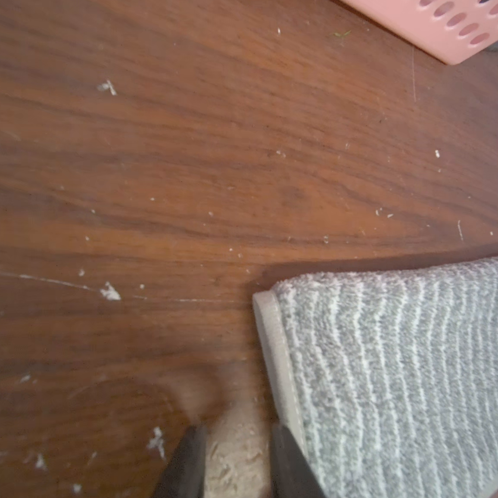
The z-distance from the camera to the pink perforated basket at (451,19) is 16.8 centimetres.
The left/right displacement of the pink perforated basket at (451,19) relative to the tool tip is 12.6 centimetres to the right.
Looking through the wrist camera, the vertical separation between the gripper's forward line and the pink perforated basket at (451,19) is 12.9 centimetres up.
